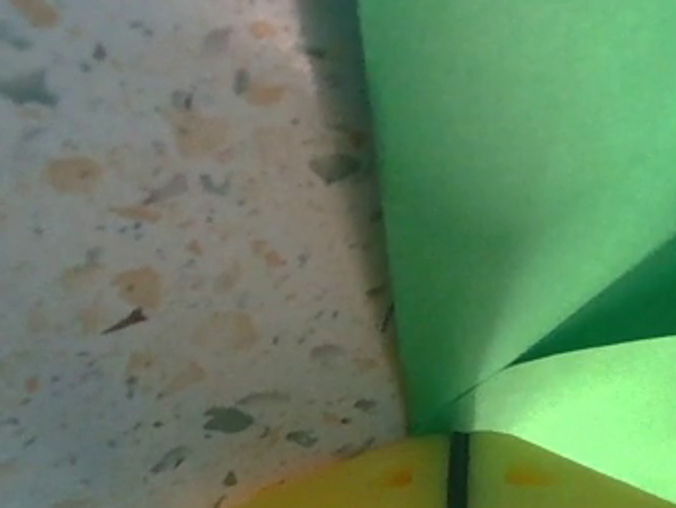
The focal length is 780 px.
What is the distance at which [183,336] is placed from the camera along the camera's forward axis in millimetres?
67

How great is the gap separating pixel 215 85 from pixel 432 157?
2.1 cm

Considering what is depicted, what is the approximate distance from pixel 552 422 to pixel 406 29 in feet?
0.196

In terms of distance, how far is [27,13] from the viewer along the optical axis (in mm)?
48

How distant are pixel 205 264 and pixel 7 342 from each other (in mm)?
15

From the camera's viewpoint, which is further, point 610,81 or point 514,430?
point 514,430

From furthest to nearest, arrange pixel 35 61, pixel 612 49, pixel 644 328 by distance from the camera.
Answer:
pixel 644 328 > pixel 612 49 > pixel 35 61

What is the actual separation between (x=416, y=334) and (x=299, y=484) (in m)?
0.018

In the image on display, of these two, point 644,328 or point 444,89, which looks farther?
point 644,328

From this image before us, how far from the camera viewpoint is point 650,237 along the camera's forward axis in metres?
0.087

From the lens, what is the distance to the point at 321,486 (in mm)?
78

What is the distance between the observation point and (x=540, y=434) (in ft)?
0.326

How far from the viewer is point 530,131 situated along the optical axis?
71mm

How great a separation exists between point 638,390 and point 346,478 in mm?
46

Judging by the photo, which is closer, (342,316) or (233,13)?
(233,13)

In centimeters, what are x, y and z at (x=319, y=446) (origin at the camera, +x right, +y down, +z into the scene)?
(-0.2, 2.0, 8.3)

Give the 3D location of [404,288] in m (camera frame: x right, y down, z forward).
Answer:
(0.006, 0.003, 0.075)

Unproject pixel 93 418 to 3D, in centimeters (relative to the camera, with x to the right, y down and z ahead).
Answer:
(-2.0, 1.3, 6.8)

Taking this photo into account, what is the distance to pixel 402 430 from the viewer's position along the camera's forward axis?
0.088 m

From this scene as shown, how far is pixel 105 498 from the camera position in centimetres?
7.4

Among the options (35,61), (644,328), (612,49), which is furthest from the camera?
(644,328)

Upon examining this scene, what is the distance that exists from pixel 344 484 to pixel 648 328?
4.5cm

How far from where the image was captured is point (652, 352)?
3.91 inches
